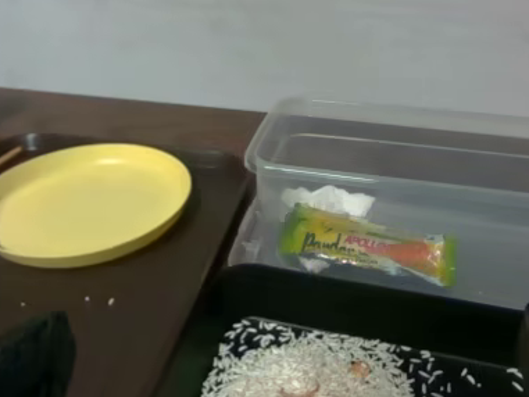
The yellow plate at [85, 203] or the black tray at [467, 331]: which one is nearer the fingertips?
The black tray

